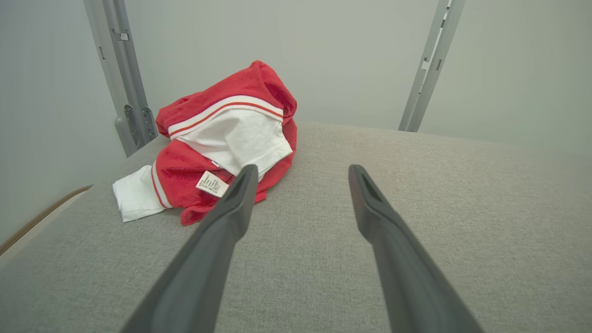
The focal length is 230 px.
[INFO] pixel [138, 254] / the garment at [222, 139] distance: 14.2 centimeters
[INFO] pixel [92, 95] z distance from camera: 62.5 centimeters
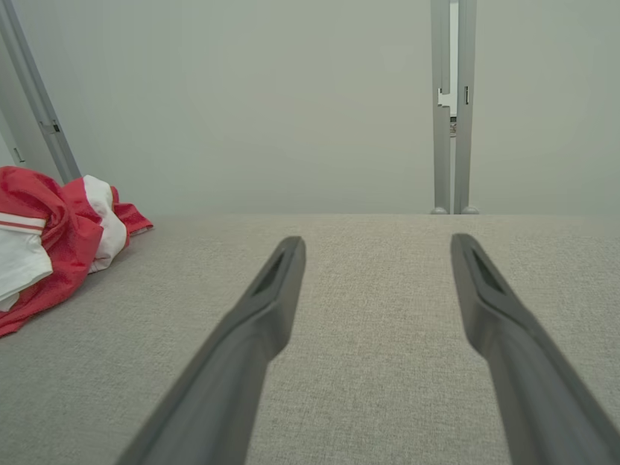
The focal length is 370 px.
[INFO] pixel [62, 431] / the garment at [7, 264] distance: 19.9 centimeters
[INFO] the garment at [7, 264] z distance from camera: 40.6 centimeters
